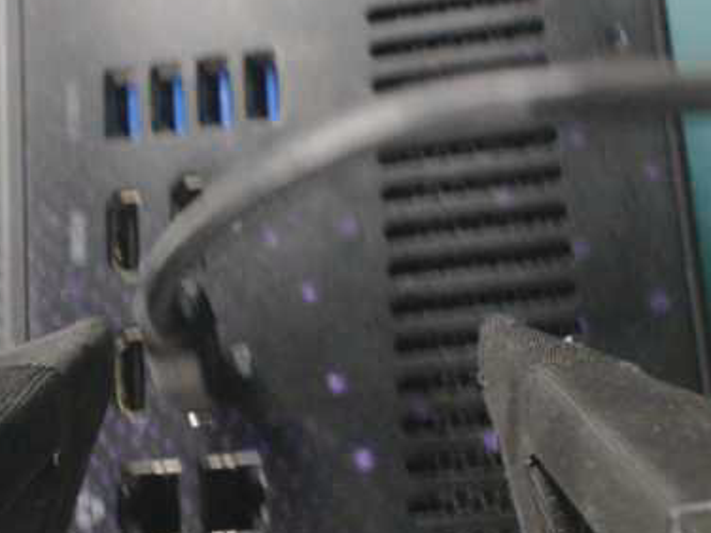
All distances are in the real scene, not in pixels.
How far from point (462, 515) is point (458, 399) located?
18 millimetres

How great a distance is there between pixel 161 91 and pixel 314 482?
75 mm

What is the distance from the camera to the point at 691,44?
1.318ft

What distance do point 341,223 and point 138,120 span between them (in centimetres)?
4.1

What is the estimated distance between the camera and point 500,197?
0.203 meters

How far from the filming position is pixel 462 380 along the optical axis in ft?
0.650

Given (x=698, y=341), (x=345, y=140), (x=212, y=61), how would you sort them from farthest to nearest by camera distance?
(x=212, y=61) > (x=698, y=341) > (x=345, y=140)

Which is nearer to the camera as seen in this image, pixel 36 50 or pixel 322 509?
pixel 322 509

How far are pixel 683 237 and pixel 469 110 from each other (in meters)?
0.091

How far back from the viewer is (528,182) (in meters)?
0.205

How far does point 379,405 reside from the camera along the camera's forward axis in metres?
0.199

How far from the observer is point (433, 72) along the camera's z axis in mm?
210

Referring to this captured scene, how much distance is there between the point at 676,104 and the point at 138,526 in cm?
12.5

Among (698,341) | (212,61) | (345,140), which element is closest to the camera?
(345,140)

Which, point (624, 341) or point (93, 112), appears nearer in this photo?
point (624, 341)

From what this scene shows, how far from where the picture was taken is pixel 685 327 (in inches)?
7.64

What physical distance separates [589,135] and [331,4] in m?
0.050

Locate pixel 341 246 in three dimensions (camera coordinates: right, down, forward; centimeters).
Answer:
(-0.2, -0.3, 20.5)

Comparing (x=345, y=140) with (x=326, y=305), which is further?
(x=326, y=305)

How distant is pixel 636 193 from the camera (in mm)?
200

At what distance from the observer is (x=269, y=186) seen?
5.05 inches

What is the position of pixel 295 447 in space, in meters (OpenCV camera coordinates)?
(-0.010, 0.030, 0.200)

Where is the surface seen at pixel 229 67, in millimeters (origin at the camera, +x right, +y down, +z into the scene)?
(-22, -35, 215)
